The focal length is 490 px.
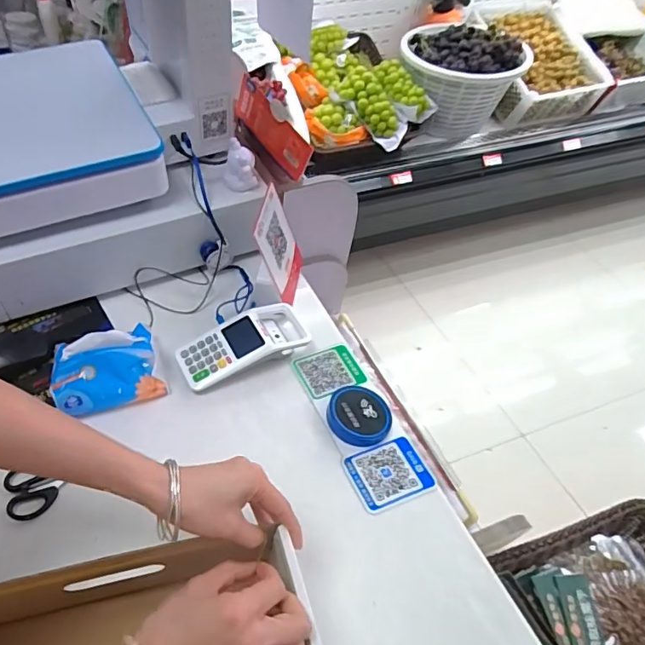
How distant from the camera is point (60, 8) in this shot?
98.4 cm

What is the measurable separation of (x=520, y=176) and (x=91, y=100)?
1.42 meters

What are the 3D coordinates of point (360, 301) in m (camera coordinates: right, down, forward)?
(0.108, -0.068, 1.791)

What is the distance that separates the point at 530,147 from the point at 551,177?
0.494 ft

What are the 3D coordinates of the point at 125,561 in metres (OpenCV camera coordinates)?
(-0.171, 0.205, 0.389)

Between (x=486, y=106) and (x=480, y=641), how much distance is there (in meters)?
1.49

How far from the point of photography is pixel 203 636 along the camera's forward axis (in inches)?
12.84

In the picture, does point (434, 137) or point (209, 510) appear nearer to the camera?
point (209, 510)

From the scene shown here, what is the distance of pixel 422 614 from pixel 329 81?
1.45 metres

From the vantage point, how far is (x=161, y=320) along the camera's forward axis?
2.229 ft

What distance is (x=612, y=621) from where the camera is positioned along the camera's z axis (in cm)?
63.6

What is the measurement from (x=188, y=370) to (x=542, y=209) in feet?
6.14

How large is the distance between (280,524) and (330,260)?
50.8 centimetres

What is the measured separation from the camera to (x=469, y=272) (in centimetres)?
188.2

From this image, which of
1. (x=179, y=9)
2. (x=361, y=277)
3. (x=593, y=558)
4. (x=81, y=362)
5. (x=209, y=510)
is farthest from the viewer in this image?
(x=361, y=277)

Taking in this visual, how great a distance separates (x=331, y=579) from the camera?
19.98 inches

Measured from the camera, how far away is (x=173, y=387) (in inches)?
23.69

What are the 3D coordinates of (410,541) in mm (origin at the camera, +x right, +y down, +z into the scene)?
(86, 235, 537)

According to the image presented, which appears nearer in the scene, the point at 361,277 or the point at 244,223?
the point at 244,223

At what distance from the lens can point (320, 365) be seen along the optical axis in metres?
0.67

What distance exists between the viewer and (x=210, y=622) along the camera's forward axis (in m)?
0.33

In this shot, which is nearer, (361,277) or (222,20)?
(222,20)

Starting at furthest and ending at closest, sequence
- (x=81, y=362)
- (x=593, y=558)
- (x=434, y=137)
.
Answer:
(x=434, y=137) → (x=593, y=558) → (x=81, y=362)
